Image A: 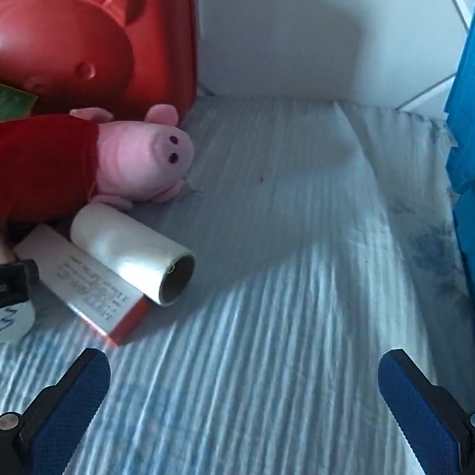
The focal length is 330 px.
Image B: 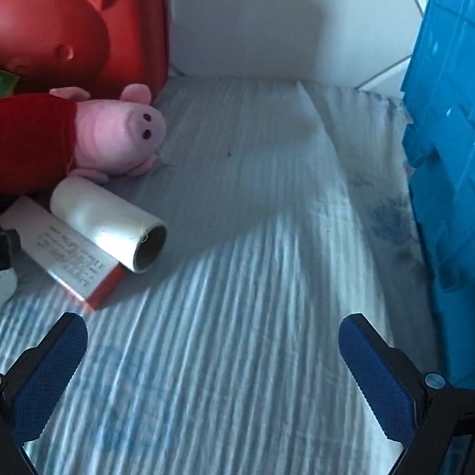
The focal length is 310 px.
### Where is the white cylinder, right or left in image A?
left

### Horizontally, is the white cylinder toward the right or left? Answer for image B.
left

